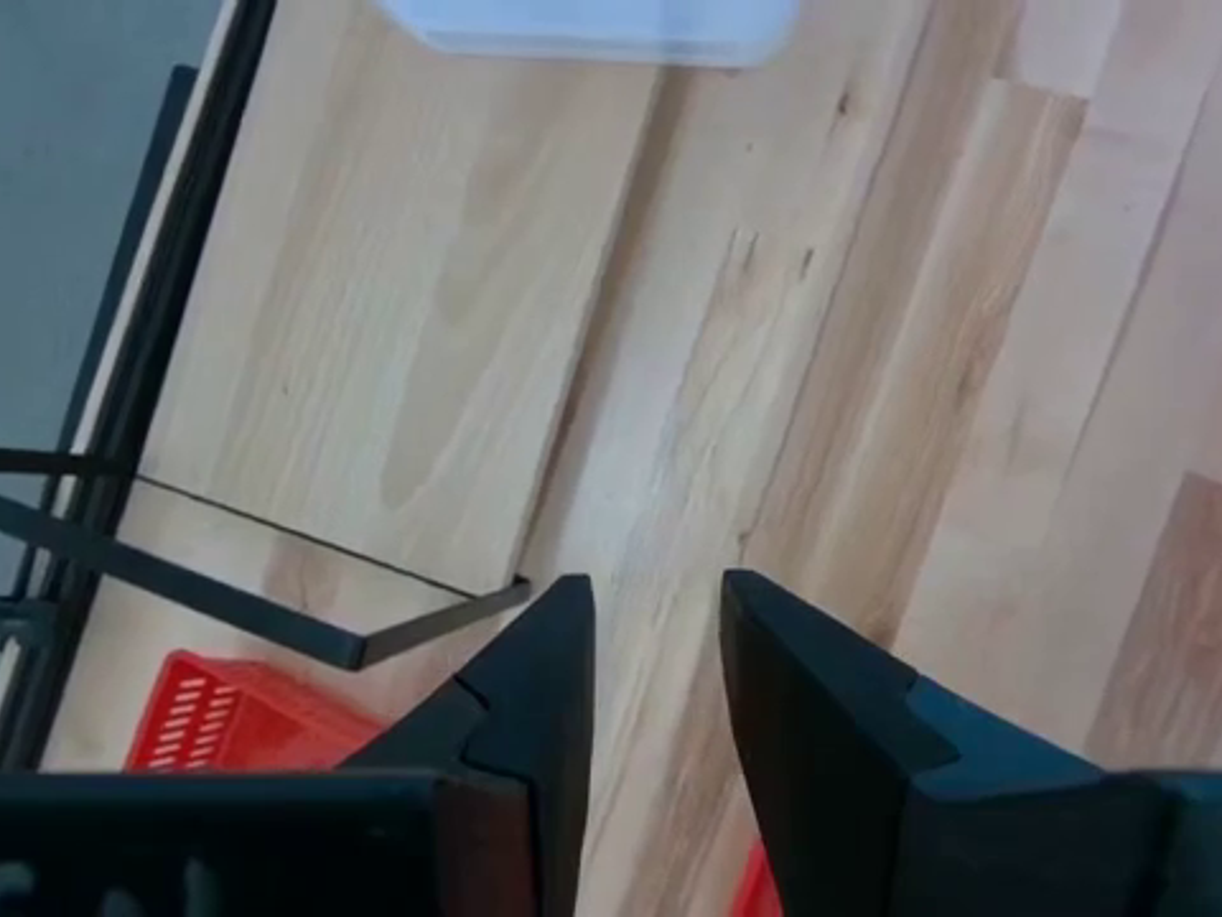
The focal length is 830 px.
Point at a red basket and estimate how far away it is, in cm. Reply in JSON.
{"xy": [240, 717], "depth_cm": 42.7}
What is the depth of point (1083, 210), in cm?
36.4
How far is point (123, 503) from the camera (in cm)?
45.9
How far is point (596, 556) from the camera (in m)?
0.40
